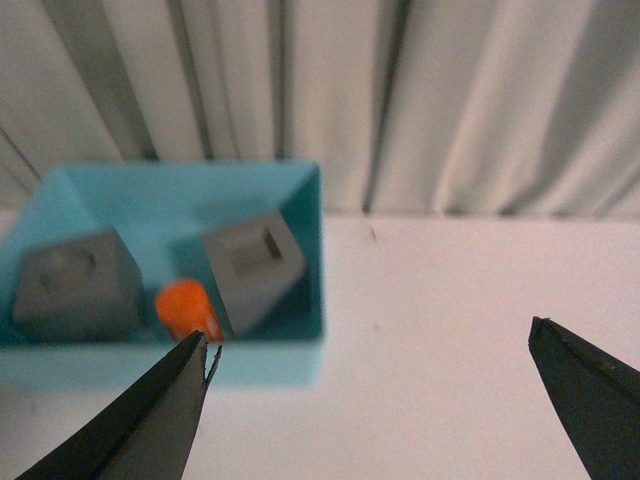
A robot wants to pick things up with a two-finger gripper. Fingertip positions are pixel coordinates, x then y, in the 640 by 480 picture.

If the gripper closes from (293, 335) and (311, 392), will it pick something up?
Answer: Yes

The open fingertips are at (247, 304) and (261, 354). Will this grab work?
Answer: No

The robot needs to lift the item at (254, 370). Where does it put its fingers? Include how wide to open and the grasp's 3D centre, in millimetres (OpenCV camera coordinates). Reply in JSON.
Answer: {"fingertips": [[256, 336], [311, 391]], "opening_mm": 70, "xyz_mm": [-32, 100, 338]}

